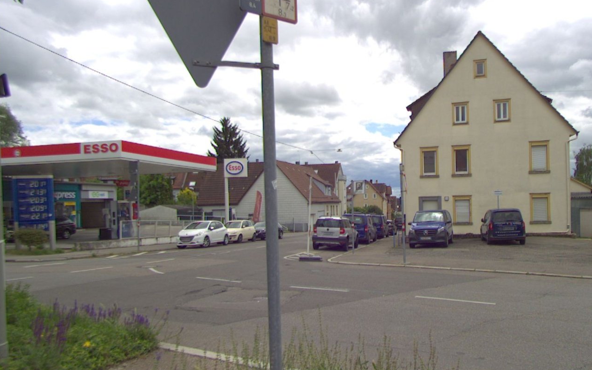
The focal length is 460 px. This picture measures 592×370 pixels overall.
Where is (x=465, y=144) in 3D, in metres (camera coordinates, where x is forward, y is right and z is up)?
(28.57, 10.72, 2.45)

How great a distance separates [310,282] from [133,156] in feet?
62.9

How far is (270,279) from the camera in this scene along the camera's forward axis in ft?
36.9

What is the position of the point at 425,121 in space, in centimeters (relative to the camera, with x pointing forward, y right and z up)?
(2935, 831, 388)

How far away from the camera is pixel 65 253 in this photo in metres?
19.5

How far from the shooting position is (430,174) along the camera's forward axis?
1150 inches

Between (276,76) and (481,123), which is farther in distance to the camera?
(481,123)

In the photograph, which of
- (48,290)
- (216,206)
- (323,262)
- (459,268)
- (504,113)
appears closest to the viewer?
(48,290)

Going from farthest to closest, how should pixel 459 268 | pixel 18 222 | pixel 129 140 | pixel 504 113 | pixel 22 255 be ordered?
pixel 504 113 > pixel 129 140 > pixel 18 222 > pixel 22 255 > pixel 459 268

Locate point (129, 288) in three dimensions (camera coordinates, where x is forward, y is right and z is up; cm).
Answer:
(984, -349, -211)

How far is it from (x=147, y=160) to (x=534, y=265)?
22464 millimetres

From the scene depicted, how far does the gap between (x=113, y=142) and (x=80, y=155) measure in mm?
2233

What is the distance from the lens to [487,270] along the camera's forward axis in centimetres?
1254

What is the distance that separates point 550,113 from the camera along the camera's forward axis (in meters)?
27.1

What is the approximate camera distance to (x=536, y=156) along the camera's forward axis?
27412 millimetres

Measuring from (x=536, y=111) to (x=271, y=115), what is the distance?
2888 cm

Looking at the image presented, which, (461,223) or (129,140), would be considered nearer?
(129,140)

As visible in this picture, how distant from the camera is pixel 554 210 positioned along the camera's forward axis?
26.9 meters

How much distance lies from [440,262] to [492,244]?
7585 millimetres

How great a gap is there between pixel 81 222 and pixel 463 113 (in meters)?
38.3

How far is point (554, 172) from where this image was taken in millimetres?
26954

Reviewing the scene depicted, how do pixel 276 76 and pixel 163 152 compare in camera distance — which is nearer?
pixel 276 76

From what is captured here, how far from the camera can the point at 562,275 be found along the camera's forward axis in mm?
11434
